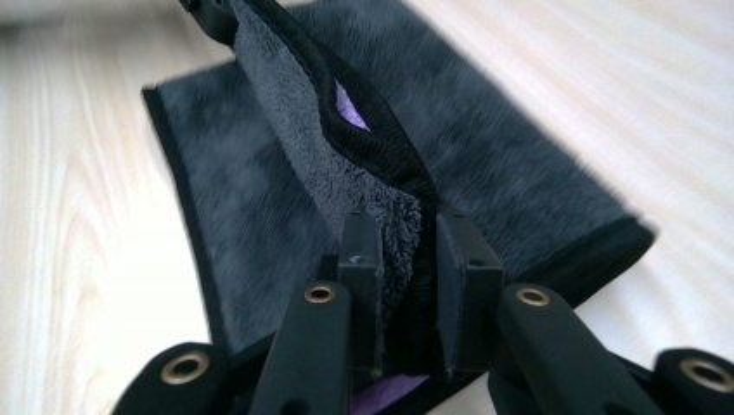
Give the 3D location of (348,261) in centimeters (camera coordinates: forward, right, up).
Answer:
(7.6, -0.3, -1.1)

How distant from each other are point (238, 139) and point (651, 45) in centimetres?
23.1

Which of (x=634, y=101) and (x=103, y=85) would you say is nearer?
(x=634, y=101)

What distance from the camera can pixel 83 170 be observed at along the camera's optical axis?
19.6cm

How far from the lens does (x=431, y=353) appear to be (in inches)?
3.53

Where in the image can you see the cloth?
(520, 173)

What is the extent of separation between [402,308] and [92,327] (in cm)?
13.4

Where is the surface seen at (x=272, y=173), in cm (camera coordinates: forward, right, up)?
(17.0, -4.2, 1.6)

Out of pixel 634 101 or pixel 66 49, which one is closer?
pixel 634 101

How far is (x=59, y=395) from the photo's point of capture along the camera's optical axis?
5.39 inches

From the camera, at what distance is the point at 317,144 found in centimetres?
14.0

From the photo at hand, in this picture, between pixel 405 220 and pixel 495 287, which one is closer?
pixel 495 287

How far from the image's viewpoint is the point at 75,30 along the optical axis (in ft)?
0.887

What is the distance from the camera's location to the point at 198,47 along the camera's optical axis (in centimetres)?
24.5

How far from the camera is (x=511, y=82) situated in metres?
0.203

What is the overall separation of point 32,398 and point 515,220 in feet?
0.601

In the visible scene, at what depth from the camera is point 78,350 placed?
0.476 ft

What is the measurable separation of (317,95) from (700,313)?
0.157 meters
